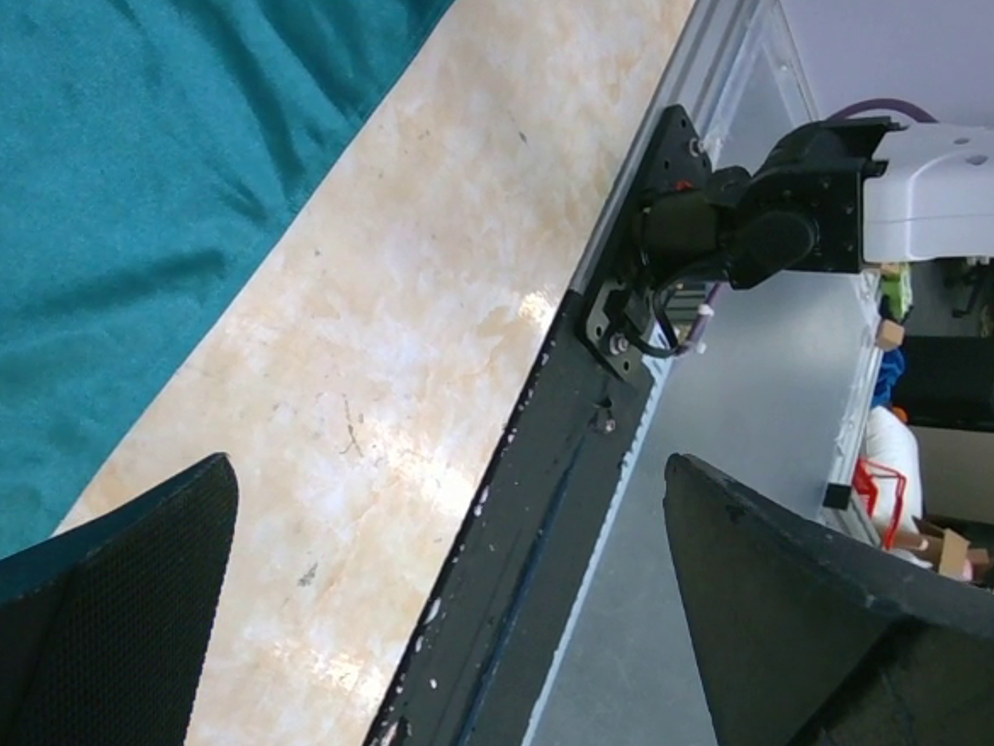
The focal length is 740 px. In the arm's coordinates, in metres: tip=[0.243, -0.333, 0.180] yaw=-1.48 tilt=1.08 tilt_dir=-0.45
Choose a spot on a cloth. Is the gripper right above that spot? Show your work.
Cloth: at (31, 148)
Going straight down, the gripper lands at: (133, 427)
Offset right in the picture ~ -0.036 m
Offset up in the picture ~ 0.094 m
Picture right, in the arm's axes = (cos(yaw), sin(yaw)) = (cos(-1.48), sin(-1.48)) = (0.091, -0.996)
Picture up, in the arm's axes = (-sin(yaw), cos(yaw)) = (0.996, 0.091)
Move = offset right * picture right + offset up * picture up = -0.036 * (0.091, -0.996) + 0.094 * (0.996, 0.091) = (0.090, 0.044) m
Target = tip + move = (0.243, -0.333) + (0.090, 0.044) = (0.333, -0.289) m
Distance to move = sqrt(0.090**2 + 0.044**2) = 0.100 m
Lined up (within 0.02 m)? 0.100 >= 0.02, so no
